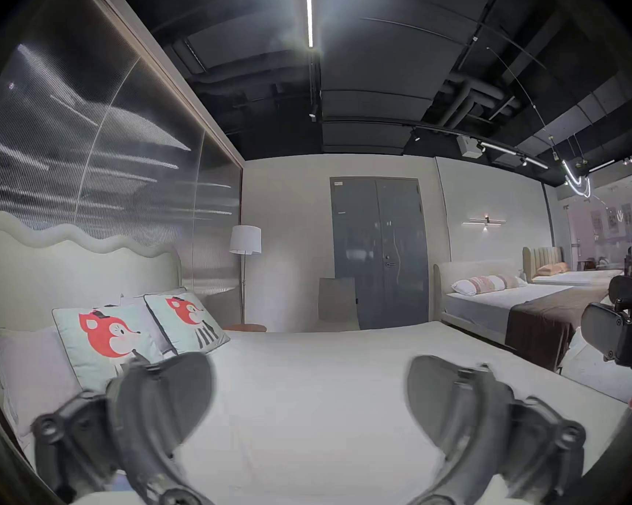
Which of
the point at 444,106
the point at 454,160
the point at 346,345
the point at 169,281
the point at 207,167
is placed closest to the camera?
the point at 346,345

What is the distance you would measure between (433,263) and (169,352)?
11.010 feet

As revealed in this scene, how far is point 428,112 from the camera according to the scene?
9.631ft

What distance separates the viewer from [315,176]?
3.094 meters

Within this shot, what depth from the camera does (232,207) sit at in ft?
9.121

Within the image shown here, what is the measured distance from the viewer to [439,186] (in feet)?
9.912

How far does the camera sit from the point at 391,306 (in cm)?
290.6

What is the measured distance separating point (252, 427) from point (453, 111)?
428.6cm

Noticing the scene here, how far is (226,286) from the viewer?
7.939 ft

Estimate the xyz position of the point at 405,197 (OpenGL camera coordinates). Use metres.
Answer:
(1.399, 0.882, -3.032)

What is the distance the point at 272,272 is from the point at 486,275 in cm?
336.3

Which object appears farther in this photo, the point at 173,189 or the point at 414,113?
the point at 414,113

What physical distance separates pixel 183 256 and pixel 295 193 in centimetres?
195.1

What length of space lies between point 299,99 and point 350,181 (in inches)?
66.74

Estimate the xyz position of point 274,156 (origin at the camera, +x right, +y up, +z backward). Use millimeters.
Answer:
(-674, 1594, -3177)

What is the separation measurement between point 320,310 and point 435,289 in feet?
6.460

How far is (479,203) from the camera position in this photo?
2.949m

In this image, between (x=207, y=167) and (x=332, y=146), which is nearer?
(x=207, y=167)

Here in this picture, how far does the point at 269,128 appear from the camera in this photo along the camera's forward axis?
324.4cm

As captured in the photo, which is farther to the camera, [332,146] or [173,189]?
[332,146]

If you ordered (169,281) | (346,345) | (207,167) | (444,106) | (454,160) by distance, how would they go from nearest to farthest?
(346,345)
(169,281)
(207,167)
(444,106)
(454,160)

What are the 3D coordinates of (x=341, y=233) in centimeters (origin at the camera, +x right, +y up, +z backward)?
(36.8, 28.1, -301.5)

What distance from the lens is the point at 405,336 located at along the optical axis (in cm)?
111.9
